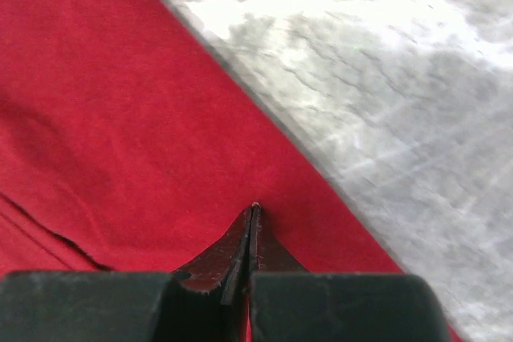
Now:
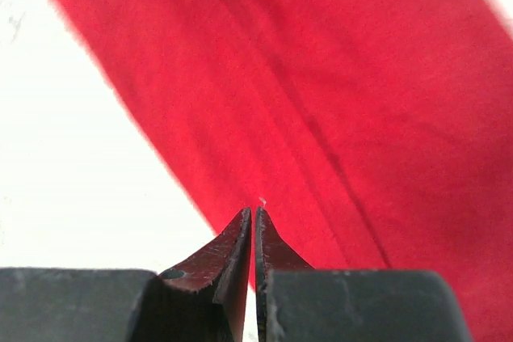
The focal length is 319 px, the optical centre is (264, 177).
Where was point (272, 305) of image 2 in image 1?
on the gripper
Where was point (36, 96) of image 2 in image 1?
out of view
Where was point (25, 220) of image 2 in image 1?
out of view
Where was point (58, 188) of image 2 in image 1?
out of view
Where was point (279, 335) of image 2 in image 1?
on the gripper
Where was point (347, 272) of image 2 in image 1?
on the gripper
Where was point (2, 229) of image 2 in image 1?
out of view
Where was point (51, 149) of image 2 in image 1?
out of view
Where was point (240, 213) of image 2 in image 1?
on the gripper
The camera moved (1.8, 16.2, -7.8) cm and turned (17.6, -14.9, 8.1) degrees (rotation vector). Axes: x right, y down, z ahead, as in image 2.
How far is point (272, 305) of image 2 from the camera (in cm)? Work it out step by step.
Same point in image 1: it moves with the camera, so can't triangulate
Depth by eye ~ 3.2 cm
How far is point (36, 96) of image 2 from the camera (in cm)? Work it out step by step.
Same point in image 1: out of view, so can't triangulate
Depth by eye ~ 29.2 cm
